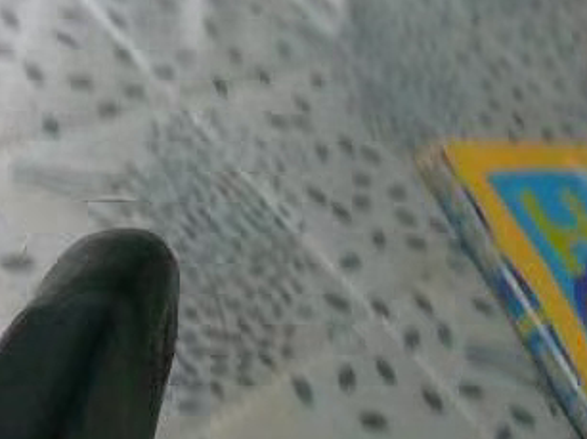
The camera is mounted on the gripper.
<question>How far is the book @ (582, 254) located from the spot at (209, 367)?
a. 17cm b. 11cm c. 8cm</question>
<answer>a.</answer>
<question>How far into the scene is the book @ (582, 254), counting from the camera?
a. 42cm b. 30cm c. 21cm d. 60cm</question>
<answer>b.</answer>
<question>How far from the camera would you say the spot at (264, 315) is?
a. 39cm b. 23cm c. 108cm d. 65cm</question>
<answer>b.</answer>
